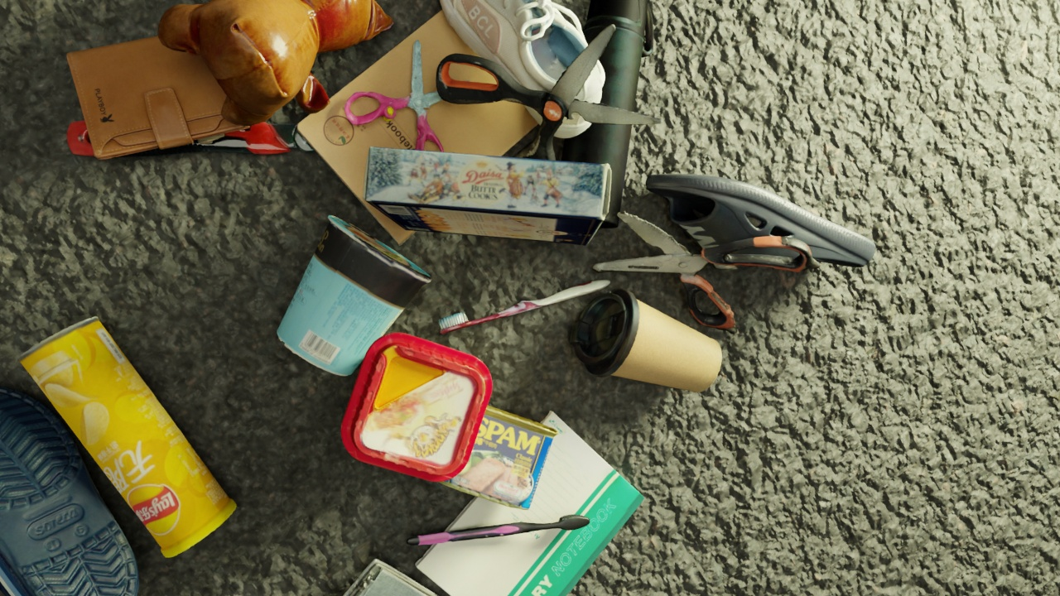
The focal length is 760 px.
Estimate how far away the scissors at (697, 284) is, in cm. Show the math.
Edges: (620, 219), (810, 247)
Physical size parallel to the image plane ≈ 19.6 cm
Size in the image = √((810 - 620)² + (247 - 219)²) = 192 px
Distance from the camera = focal length × physical size / size in the image = 760 × 19.6 / 192 = 77.6 cm
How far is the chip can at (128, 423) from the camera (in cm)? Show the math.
Edges: (54, 334), (204, 537)
Physical size parallel to the image plane ≈ 22.2 cm
Size in the image = √((204 - 54)² + (537 - 334)²) = 252 px
Distance from the camera = focal length × physical size / size in the image = 760 × 22.2 / 252 = 67.0 cm
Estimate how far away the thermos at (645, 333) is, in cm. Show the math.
Edges: (580, 313), (710, 386)
Physical size parallel to the image plane ≈ 15.4 cm
Size in the image = √((710 - 580)² + (386 - 313)²) = 149 px
Distance from the camera = focal length × physical size / size in the image = 760 × 15.4 / 149 = 78.6 cm
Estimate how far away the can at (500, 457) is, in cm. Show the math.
Edges: (517, 415), (485, 499)
Physical size parallel to the image plane ≈ 8.8 cm
Size in the image = √((517 - 485)² + (499 - 415)²) = 90 px
Distance from the camera = focal length × physical size / size in the image = 760 × 8.8 / 90 = 74.3 cm
